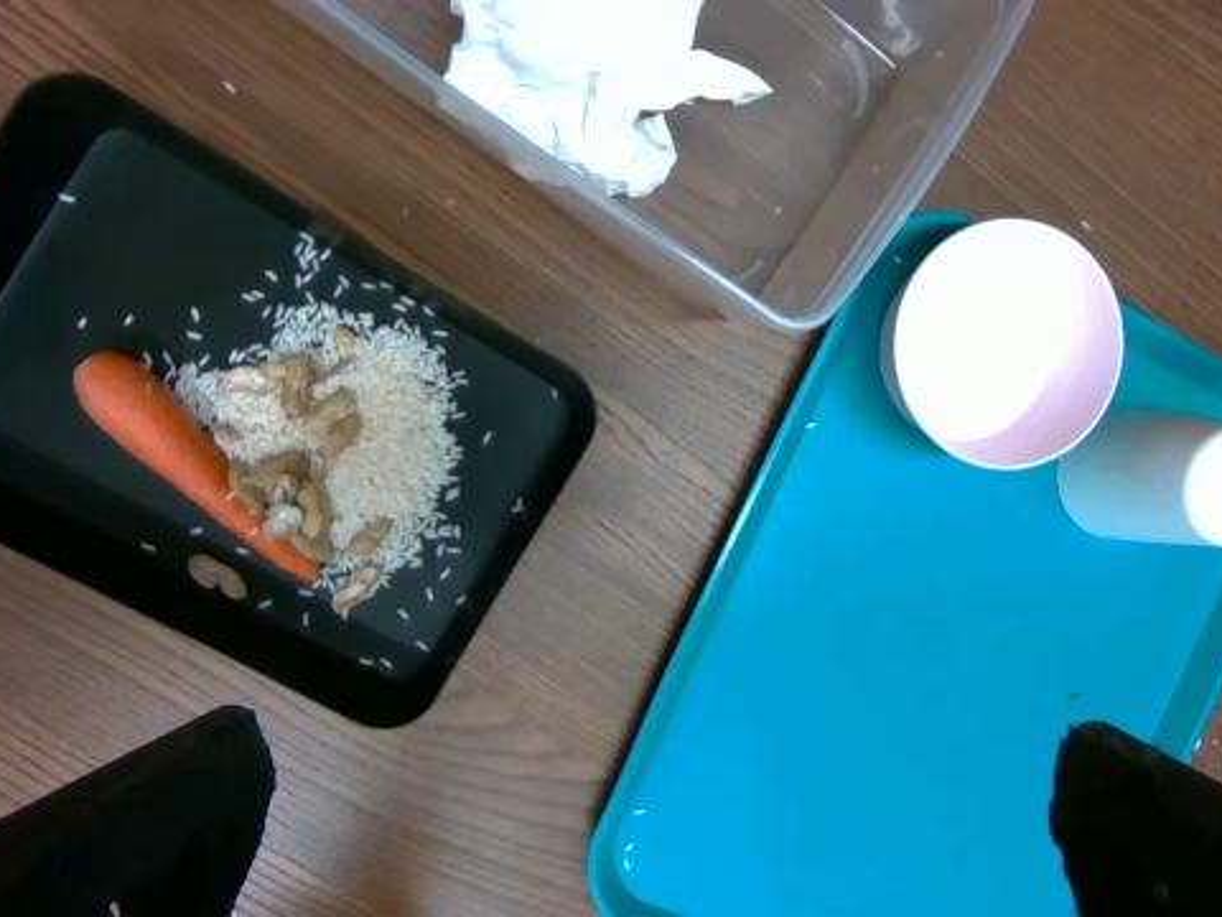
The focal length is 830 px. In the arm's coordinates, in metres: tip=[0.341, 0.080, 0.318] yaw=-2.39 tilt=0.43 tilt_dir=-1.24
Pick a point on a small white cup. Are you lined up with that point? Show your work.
Small white cup: at (1174, 480)
Going straight down, the gripper lands at: (544, 488)
Offset right in the picture ≈ 0.290 m
Offset up in the picture ≈ 0.010 m
Picture right, in the arm's axes = (cos(yaw), sin(yaw)) = (cos(-2.39), sin(-2.39)) = (-0.731, -0.683)
Picture up, in the arm's axes = (-sin(yaw), cos(yaw)) = (0.683, -0.731)
Move = offset right × picture right + offset up × picture up = 0.290 × (-0.731, -0.683) + 0.010 × (0.683, -0.731) = (-0.205, -0.205) m
Goal = tip + move = (0.341, 0.080) + (-0.205, -0.205) = (0.136, -0.125) m
Length of the move = √((-0.205)² + (-0.205)²) = 0.290 m
Lined up (within 0.02 m)? 0.290 ≥ 0.02, so no
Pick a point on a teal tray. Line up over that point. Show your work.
Teal tray: at (925, 625)
Going straight down, the gripper lands at: (544, 488)
Offset right in the picture ≈ 0.206 m
Offset up in the picture ≈ -0.077 m
Picture right, in the arm's axes = (cos(yaw), sin(yaw)) = (cos(-2.39), sin(-2.39)) = (-0.731, -0.683)
Picture up, in the arm's axes = (-sin(yaw), cos(yaw)) = (0.683, -0.731)
Move = offset right × picture right + offset up × picture up = 0.206 × (-0.731, -0.683) + (-0.077) × (0.683, -0.731) = (-0.203, -0.084) m
Goal = tip + move = (0.341, 0.080) + (-0.203, -0.084) = (0.138, -0.004) m
Length of the move = √((-0.203)² + (-0.084)²) = 0.220 m
Lined up before moving (within 0.02 m)? 0.220 ≥ 0.02, so no
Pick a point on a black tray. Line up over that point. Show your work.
Black tray: at (110, 225)
Going straight down, the gripper lands at: (544, 488)
Offset right in the picture ≈ -0.196 m
Offset up in the picture ≈ 0.120 m
Picture right, in the arm's axes = (cos(yaw), sin(yaw)) = (cos(-2.39), sin(-2.39)) = (-0.731, -0.683)
Picture up, in the arm's axes = (-sin(yaw), cos(yaw)) = (0.683, -0.731)
Move = offset right × picture right + offset up × picture up = -0.196 × (-0.731, -0.683) + 0.120 × (0.683, -0.731) = (0.225, 0.046) m
Goal = tip + move = (0.341, 0.080) + (0.225, 0.046) = (0.566, 0.126) m
Length of the move = √(0.225² + 0.046²) = 0.230 m
Lined up before moving (within 0.02 m)? 0.230 ≥ 0.02, so no
